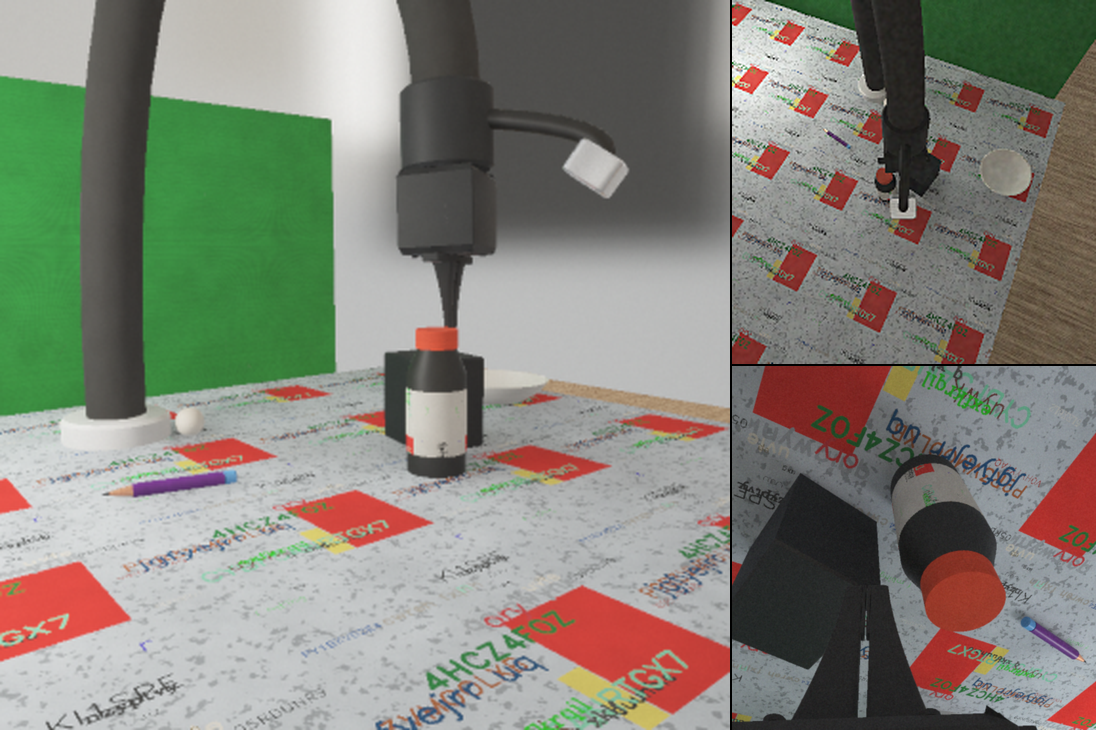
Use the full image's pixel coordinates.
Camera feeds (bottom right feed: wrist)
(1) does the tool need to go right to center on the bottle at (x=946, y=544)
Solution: yes
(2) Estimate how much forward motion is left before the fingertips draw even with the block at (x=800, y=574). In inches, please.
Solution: 0.6
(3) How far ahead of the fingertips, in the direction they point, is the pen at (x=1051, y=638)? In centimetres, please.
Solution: 8.0
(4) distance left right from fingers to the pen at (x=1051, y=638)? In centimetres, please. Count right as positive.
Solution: 14.2
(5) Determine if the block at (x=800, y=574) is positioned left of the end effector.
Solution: yes
